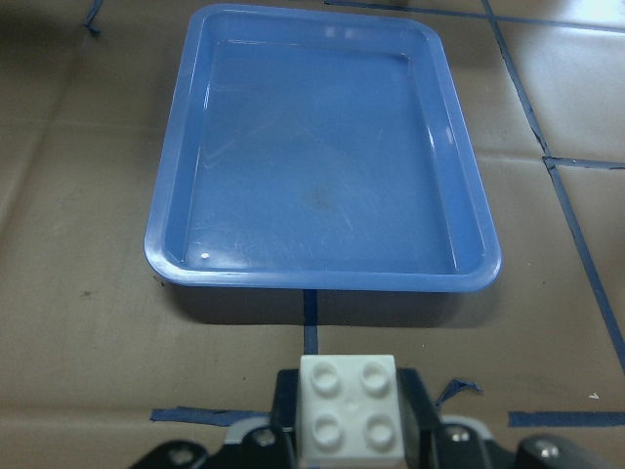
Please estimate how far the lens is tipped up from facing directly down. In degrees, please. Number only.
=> 33
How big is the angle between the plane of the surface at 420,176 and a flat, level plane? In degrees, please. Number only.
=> 1
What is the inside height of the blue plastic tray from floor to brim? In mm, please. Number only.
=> 32
